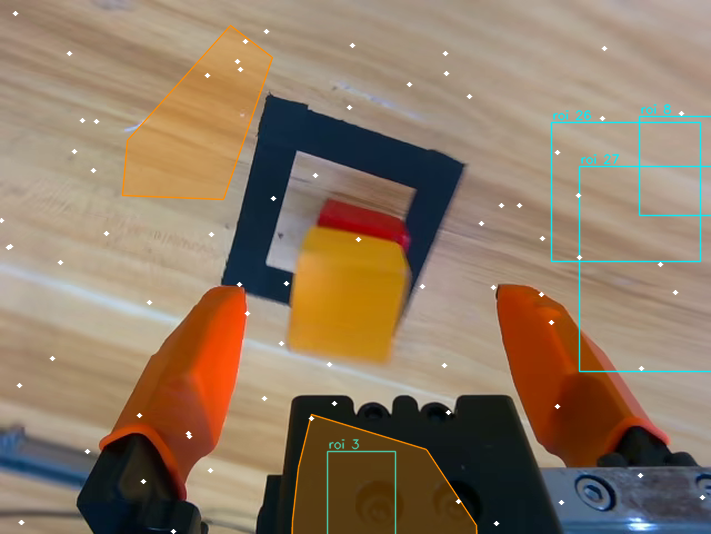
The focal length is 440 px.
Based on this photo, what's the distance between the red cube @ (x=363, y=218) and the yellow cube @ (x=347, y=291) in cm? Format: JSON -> {"result_cm": 6.1}
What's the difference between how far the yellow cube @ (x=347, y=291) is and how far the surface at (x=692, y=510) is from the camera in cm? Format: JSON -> {"result_cm": 8.3}
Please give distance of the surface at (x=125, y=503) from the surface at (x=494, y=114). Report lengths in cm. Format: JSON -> {"result_cm": 20.8}
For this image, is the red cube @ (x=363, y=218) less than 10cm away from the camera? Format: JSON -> {"result": false}
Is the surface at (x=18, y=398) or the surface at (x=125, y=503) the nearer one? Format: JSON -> {"result": "surface at (x=125, y=503)"}
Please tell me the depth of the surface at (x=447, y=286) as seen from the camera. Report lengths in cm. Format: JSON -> {"result_cm": 24.0}
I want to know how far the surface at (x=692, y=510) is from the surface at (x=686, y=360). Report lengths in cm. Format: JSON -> {"result_cm": 23.0}
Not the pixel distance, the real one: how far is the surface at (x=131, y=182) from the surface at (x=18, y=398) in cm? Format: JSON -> {"result_cm": 16.2}
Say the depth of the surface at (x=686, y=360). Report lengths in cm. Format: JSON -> {"result_cm": 25.3}
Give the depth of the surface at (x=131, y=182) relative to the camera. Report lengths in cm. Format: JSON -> {"result_cm": 22.3}
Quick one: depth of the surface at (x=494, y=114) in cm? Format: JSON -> {"result_cm": 20.9}
